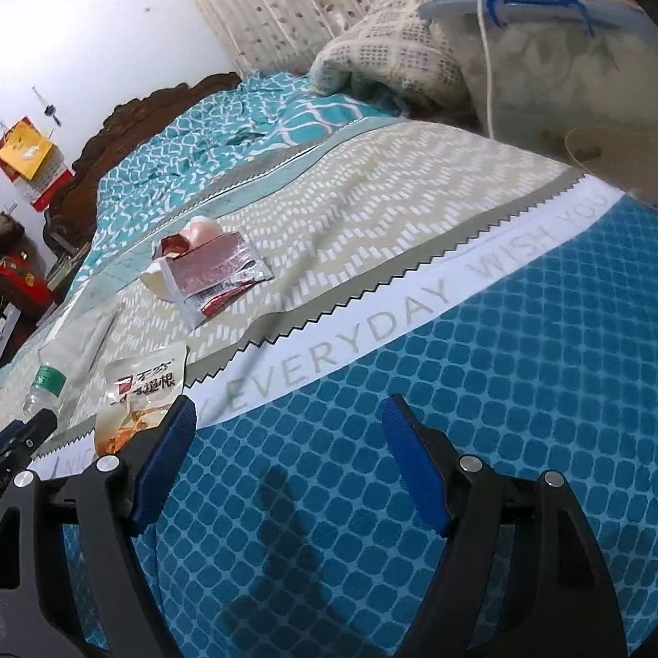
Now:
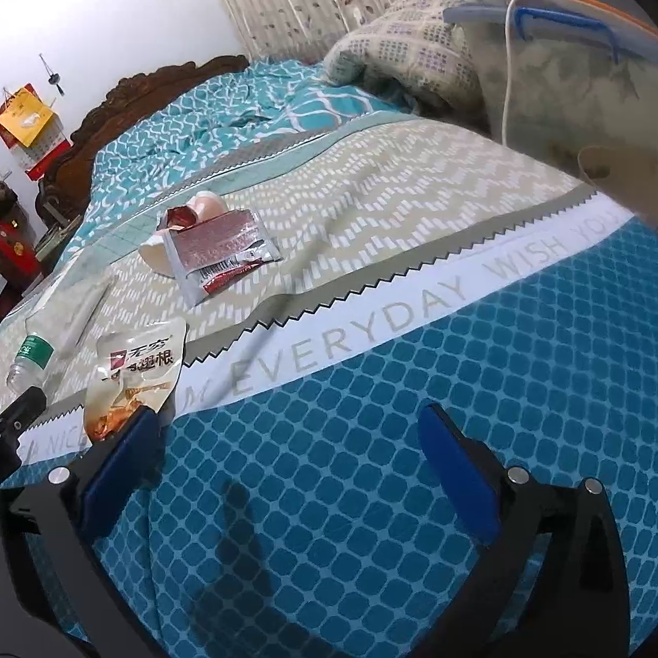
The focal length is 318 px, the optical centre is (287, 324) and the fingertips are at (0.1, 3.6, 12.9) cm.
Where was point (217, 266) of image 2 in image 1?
[213, 289]
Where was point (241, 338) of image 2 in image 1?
[235, 358]
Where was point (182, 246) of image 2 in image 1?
[178, 273]
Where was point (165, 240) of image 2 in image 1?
[162, 267]
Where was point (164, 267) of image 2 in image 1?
[165, 293]
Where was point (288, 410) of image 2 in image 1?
[278, 424]
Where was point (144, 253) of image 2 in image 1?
[146, 280]
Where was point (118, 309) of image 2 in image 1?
[125, 336]
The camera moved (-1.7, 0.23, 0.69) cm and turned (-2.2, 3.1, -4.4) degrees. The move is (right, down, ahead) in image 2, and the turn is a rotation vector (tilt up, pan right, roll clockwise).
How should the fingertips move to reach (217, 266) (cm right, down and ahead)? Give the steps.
In image 1: (213, 289)
Lens distortion: small
Corrected for the turn = (213, 289) rotated by (2.2, -3.1, 4.4) degrees = (198, 270)
Disparity in x = 198 - 217 = -19 px
Pixels from centre = 198 - 287 = -89 px
Depth = (focal length · move right - pixels from centre · move ahead) / disparity = (318 · (-1.7) - (-89) · 0.69) / (-19) = (-540.6 - (-61.41)) / (-19) = -479.19 / (-19) = 25.2 cm
Right of the camera ≈ -5.7 cm
Down from the camera ≈ -4.7 cm
From the fingertips = (right, down, depth) - fingertips = (-5.7, -4.7, 25.2) - (0.1, 3.6, 12.9) = (-5.8, -8.3, 12.3) cm
Between the fingers? no
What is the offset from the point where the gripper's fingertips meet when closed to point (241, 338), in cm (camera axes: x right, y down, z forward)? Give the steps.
In image 1: (235, 358)
Lens distortion: small
Corrected for the turn = (235, 358) rotated by (2.2, -3.1, 4.4) degrees = (215, 341)
Disparity in x = 215 - 241 = -26 px
Pixels from centre = 215 - 287 = -72 px
Depth = (focal length · move right - pixels from centre · move ahead) / disparity = (318 · (-1.7) - (-72) · 0.69) / (-26) = (-540.6 - (-49.68)) / (-26) = -490.92 / (-26) = 18.9 cm
Right of the camera = (x - centre x) · depth / focal length = (241 - 287) · 18.9 / 318 = -2.7 cm
Down from the camera = (y - centre y) · depth / focal length = (338 - 324) · 18.9 / 318 = 0.8 cm
From the fingertips = (right, down, depth) - fingertips = (-2.7, 0.8, 18.9) - (0.1, 3.6, 12.9) = (-2.8, -2.8, 6.0) cm
Between the fingers? no
